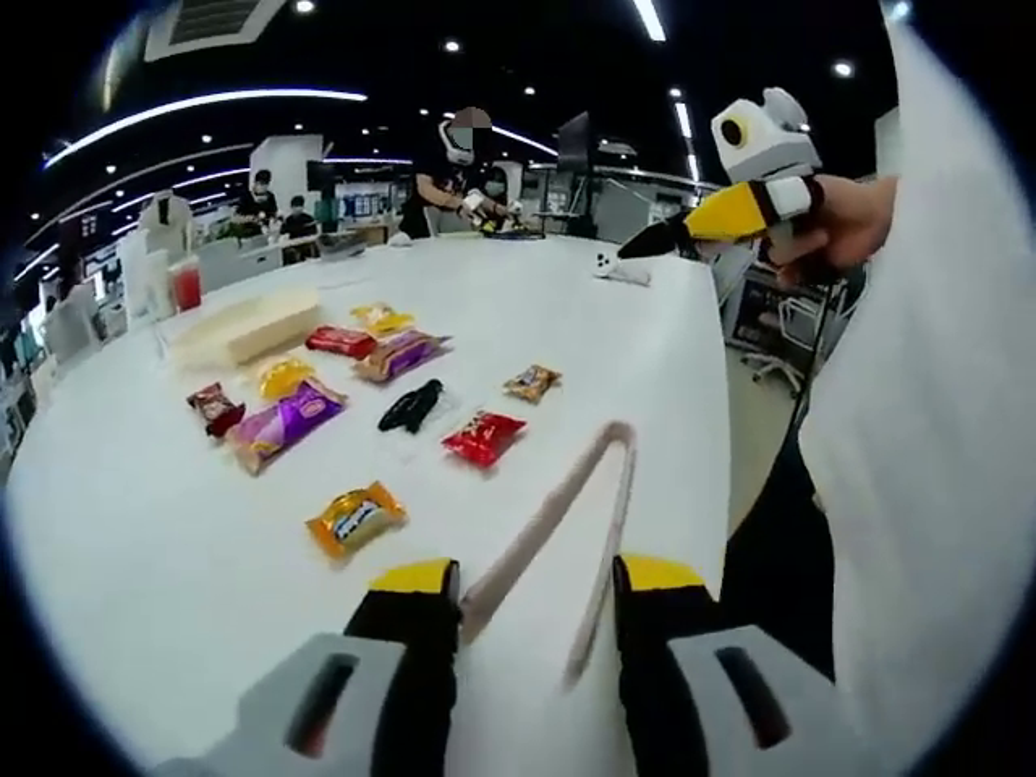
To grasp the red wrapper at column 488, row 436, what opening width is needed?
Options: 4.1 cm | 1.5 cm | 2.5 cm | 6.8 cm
2.5 cm
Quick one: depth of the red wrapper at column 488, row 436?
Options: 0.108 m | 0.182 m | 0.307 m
0.182 m
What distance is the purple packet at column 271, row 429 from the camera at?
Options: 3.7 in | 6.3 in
6.3 in
